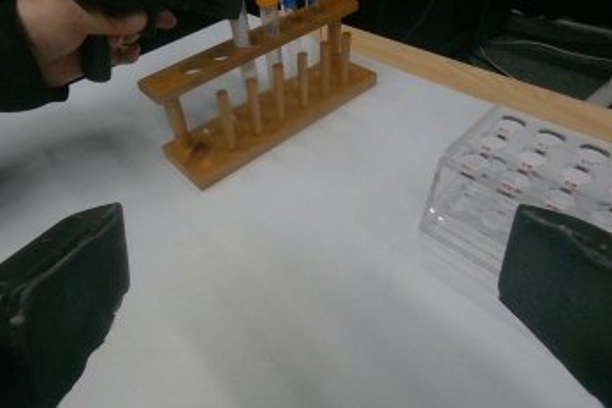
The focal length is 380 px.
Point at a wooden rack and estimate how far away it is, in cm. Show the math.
Location: (208, 150)
Endpoints: (174, 132), (349, 53)
Size in pixels = sqrt((349 - 174)^2 + (132 - 53)^2) = 192 px
Actual size ≈ 19.2 cm
Depth = focal length * actual size / size in pixels = 380 * 19.2 / 192 = 38.0 cm
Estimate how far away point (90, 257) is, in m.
0.071
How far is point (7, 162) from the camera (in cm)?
39.7
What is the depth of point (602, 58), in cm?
154.8
